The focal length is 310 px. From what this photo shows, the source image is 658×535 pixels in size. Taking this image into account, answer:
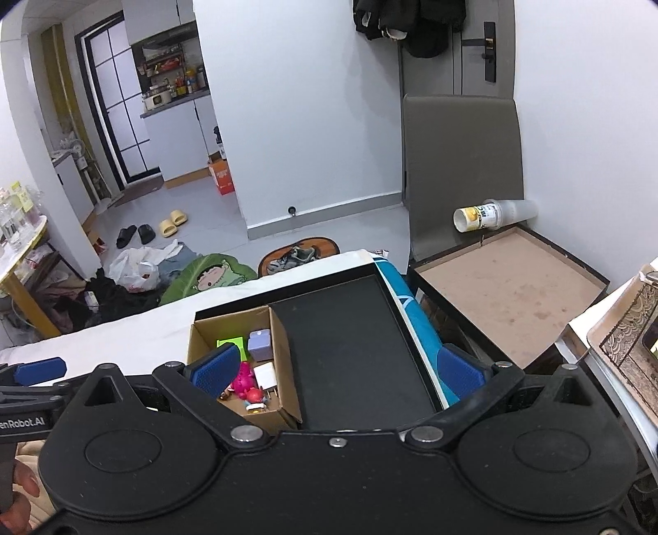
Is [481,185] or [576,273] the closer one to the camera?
[576,273]

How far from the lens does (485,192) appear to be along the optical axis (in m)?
0.794

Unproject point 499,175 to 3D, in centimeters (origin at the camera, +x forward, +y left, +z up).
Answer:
(78.1, -47.2, 28.4)

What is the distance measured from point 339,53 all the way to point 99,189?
2907 millimetres

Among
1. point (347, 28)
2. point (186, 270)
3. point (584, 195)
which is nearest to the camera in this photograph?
point (584, 195)

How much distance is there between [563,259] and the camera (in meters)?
0.671

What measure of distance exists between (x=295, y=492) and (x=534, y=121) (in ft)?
3.186

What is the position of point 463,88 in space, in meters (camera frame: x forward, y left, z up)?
(0.928, -0.465, 0.686)

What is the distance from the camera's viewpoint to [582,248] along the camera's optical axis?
25.33 inches

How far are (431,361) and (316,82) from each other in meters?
1.351

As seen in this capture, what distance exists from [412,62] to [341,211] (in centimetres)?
93.2

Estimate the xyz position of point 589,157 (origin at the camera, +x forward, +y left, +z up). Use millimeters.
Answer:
(530, -624, 286)

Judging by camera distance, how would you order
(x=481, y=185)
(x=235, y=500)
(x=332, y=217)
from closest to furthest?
(x=235, y=500) → (x=481, y=185) → (x=332, y=217)

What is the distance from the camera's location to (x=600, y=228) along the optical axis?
0.562 metres

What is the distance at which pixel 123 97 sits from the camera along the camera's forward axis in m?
2.215

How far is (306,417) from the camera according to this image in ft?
1.528

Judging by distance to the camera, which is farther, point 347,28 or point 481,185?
point 347,28

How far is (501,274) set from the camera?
26.75 inches

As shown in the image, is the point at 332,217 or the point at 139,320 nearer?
the point at 139,320

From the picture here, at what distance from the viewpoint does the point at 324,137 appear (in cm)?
148.1

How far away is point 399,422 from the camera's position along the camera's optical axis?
44.2 centimetres

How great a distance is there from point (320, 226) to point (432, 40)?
45.51 inches

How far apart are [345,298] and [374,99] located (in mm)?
1214
